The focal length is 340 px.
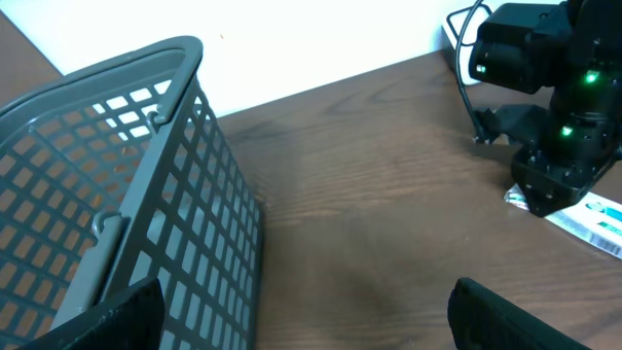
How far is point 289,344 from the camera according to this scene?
1.262 feet

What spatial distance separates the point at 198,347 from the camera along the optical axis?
0.259 m

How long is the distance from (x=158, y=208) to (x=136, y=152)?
0.275 m

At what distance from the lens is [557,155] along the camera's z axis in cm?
31.9

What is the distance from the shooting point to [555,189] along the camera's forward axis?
0.330 metres

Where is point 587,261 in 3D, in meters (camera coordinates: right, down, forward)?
(0.289, 0.091, 0.349)

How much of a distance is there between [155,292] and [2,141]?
1.366ft

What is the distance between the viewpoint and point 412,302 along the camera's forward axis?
1.232 ft

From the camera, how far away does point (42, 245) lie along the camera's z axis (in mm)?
389

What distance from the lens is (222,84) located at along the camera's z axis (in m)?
0.721

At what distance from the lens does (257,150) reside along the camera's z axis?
645 millimetres

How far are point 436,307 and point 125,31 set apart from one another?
27.42 inches

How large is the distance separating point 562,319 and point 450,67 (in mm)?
459

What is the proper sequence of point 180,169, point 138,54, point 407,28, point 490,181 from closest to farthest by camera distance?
point 180,169
point 138,54
point 490,181
point 407,28

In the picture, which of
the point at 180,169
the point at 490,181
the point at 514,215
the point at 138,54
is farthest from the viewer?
the point at 490,181

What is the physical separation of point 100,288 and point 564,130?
14.73 inches

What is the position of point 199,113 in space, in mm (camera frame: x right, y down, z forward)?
(-112, -62, 335)

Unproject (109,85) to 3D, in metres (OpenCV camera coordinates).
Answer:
(-0.238, -0.105, 0.388)

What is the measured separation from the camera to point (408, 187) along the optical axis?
47.9cm

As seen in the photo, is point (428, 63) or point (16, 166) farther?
point (428, 63)

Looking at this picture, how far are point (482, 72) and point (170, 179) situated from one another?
302 mm

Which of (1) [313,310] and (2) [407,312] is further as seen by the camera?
(1) [313,310]
